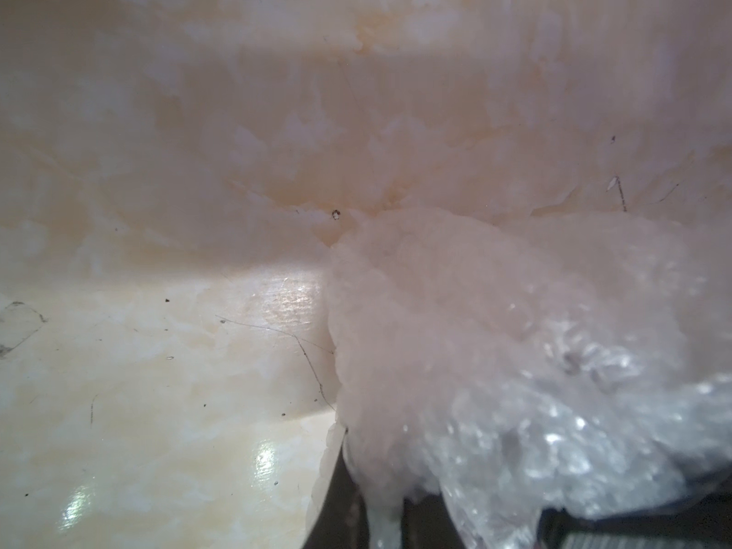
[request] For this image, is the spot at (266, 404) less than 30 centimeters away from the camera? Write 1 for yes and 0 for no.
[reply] 1
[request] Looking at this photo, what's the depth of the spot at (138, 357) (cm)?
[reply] 13.3
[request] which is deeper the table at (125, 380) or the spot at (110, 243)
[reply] table at (125, 380)
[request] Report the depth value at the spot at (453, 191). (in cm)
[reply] 13.4
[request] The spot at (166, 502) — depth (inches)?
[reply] 6.6
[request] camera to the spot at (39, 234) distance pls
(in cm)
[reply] 10.9
